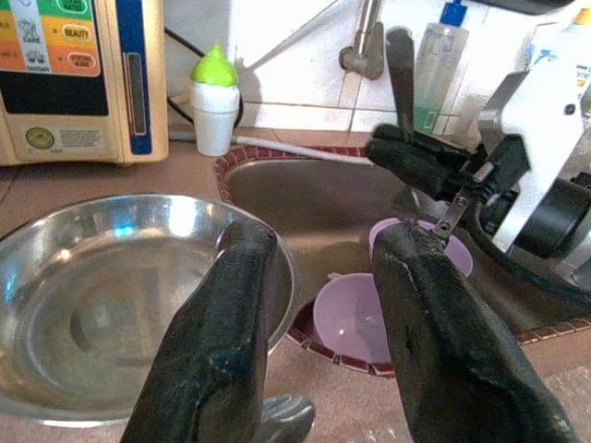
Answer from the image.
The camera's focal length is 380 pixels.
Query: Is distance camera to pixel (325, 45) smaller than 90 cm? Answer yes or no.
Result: yes
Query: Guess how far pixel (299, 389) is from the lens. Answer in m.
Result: 0.210
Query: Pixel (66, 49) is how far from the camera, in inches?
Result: 11.0
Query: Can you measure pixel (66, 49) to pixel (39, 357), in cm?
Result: 22.2
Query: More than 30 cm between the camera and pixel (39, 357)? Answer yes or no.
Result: no
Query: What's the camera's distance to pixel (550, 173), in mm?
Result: 174
